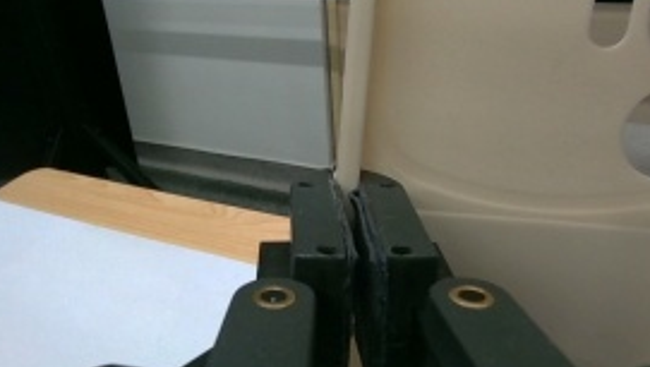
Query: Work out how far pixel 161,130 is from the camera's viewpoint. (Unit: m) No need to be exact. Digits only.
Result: 1.8
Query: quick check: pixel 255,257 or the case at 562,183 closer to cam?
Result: case at 562,183
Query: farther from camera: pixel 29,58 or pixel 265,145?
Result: pixel 265,145
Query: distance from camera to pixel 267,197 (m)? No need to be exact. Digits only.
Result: 1.7
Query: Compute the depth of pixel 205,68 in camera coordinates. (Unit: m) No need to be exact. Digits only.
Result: 1.6
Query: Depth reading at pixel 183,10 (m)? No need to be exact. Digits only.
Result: 1.5
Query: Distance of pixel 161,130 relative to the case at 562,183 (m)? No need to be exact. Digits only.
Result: 1.8
